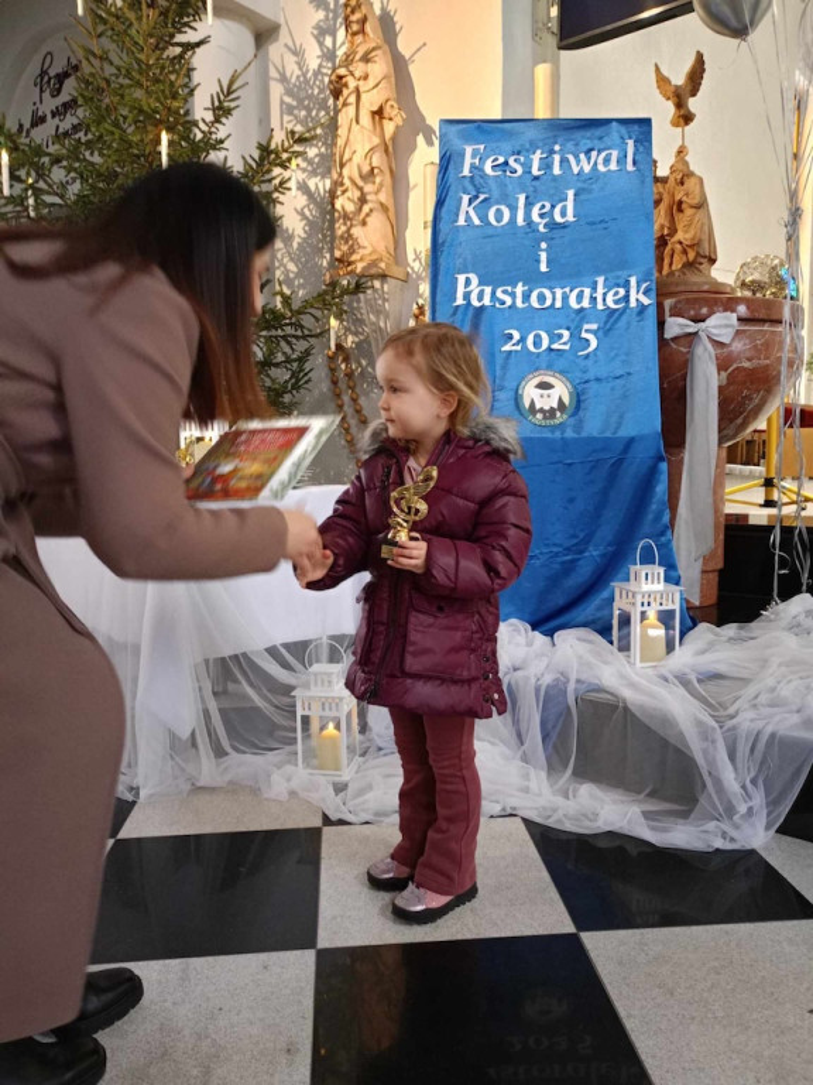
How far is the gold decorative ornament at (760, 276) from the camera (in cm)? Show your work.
Opposite edges: (734, 277), (787, 276)
True span: about 29.3 cm
Span in pixels = sqrt((787 - 734)^2 + (277 - 276)^2) = 53 px
Focal length: about 870 px
Distance from the camera = focal length * true span / span in pixels = 870 * 29.3 / 53 = 481.0 cm
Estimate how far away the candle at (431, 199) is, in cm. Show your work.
Opposite edges: (431, 162), (426, 229)
True span: about 32.9 cm
Span in pixels = sqrt((431 - 426)^2 + (229 - 162)^2) = 67 px
Distance from the camera = focal length * true span / span in pixels = 870 * 32.9 / 67 = 427.2 cm
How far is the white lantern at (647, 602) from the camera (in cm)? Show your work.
Opposite edges: (647, 539), (647, 665)
True span: about 35.4 cm
Span in pixels = 665 - 539 = 126 px
Distance from the camera = focal length * true span / span in pixels = 870 * 35.4 / 126 = 244.4 cm
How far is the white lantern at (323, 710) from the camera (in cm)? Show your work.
Opposite edges: (324, 639), (330, 778)
True span: about 35.1 cm
Span in pixels = sqrt((330 - 324)^2 + (778 - 639)^2) = 139 px
Distance from the camera = focal length * true span / span in pixels = 870 * 35.1 / 139 = 219.7 cm
